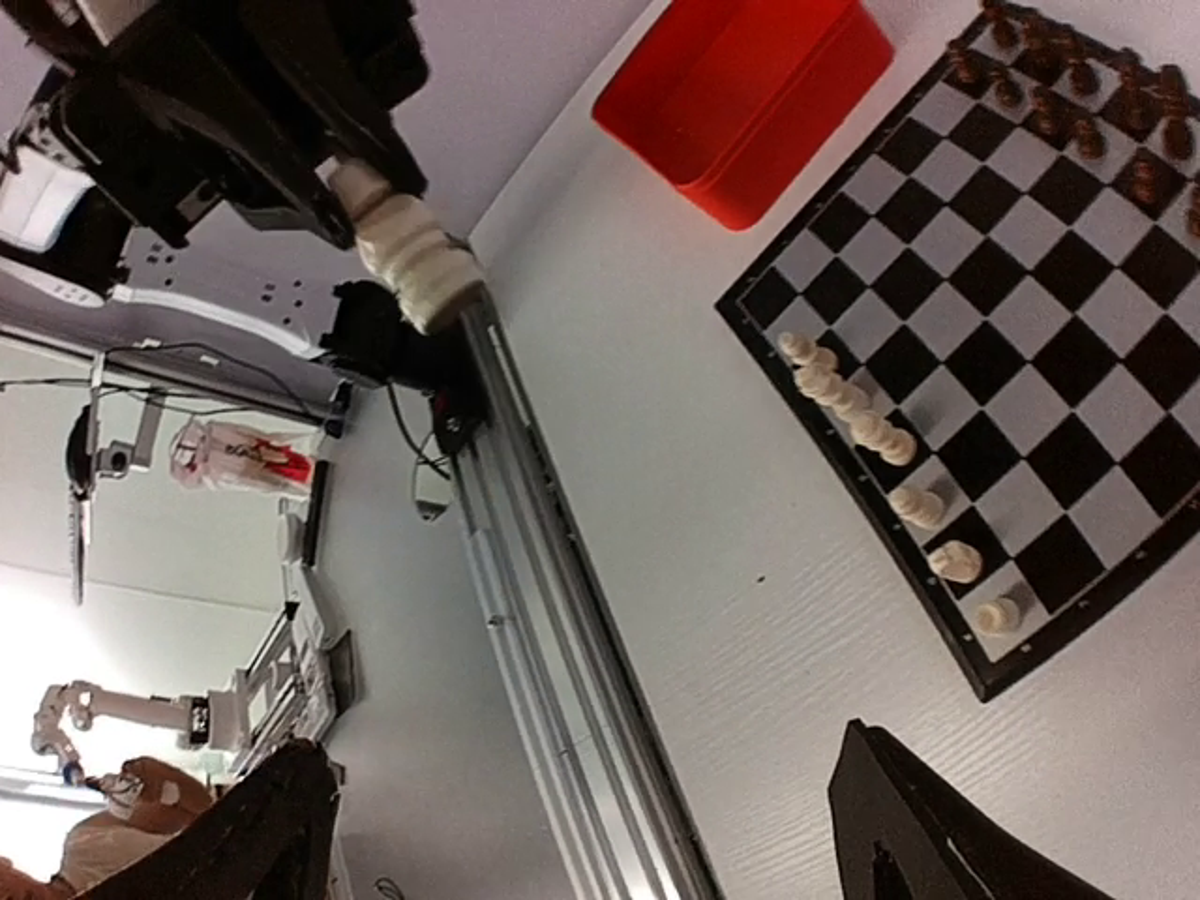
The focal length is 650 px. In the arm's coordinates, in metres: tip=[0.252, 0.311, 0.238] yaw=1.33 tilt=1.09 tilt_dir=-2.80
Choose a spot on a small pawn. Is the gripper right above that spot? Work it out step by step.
Small pawn: pixel (957, 561)
Spot straight below the gripper: (968, 689)
Offset right in the image ≈ 0.010 m
Offset up in the image ≈ 0.056 m
Image right, in the arm's axes = (cos(yaw), sin(yaw)) = (cos(1.33), sin(1.33)) = (0.238, 0.971)
Image up, in the arm's axes = (-sin(yaw), cos(yaw)) = (-0.971, 0.238)
Move = offset right * image right + offset up * image up = 0.010 * (0.238, 0.971) + 0.056 * (-0.971, 0.238) = (-0.052, 0.023) m
Target = tip + move = (0.252, 0.311) + (-0.052, 0.023) = (0.200, 0.334) m
Distance to move = sqrt((-0.052)^2 + 0.023^2) = 0.057 m
Lined up (within 0.02 m)? 0.057 >= 0.02, so no
